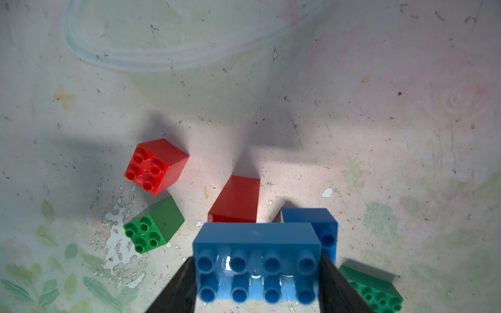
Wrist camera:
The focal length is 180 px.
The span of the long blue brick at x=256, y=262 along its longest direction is 5.4cm.
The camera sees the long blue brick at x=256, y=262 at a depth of 7.9cm.
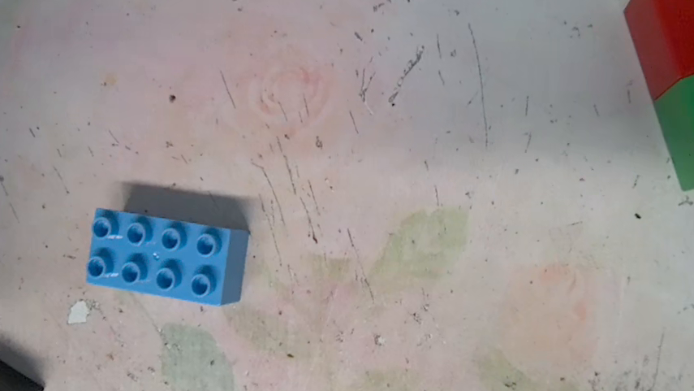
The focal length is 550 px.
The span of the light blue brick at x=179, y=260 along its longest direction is 6.9cm.
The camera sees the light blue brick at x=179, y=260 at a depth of 24.1cm.
